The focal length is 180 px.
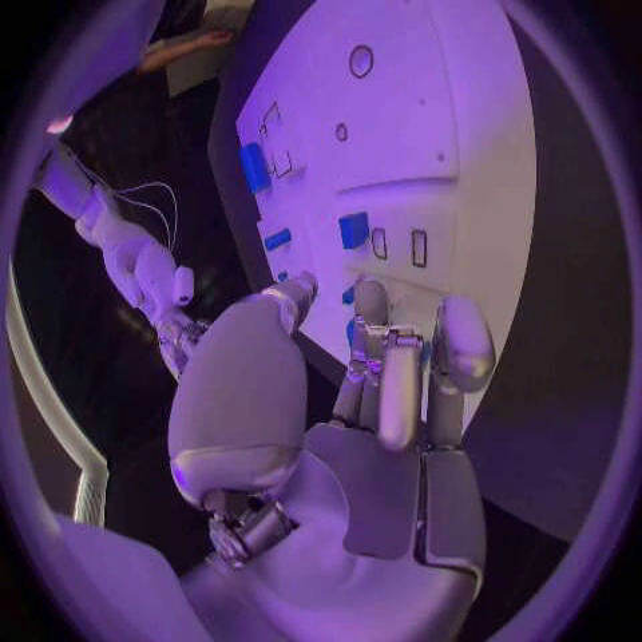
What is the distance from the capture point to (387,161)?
0.357 ft

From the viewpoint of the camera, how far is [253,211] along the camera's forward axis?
33.4 centimetres

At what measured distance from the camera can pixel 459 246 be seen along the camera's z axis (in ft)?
0.335

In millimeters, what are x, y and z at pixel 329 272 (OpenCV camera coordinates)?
(7, -49, 228)

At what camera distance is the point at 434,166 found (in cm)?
8.8

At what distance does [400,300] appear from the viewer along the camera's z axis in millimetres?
163

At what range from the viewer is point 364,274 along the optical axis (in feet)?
0.601

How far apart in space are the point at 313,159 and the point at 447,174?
0.131m

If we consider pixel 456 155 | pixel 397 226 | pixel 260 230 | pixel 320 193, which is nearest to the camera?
pixel 456 155

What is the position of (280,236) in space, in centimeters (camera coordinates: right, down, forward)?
(-6.0, -9.2, 23.3)

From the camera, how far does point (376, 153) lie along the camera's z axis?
0.111 metres

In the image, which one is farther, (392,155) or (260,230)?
(260,230)

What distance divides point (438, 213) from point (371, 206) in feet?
0.187

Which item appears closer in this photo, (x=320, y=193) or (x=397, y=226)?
(x=397, y=226)

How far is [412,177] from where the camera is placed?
101 mm

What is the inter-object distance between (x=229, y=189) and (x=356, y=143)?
411 millimetres

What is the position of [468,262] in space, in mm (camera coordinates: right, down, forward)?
(101, -32, 102)

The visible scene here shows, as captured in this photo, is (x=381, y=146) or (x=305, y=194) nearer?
(x=381, y=146)

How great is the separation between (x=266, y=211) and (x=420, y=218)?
9.88 inches

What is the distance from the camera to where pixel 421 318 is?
15.3 cm

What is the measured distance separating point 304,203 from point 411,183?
0.435ft

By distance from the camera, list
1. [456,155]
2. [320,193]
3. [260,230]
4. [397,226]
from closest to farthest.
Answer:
[456,155] → [397,226] → [320,193] → [260,230]

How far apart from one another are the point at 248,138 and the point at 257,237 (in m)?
0.175
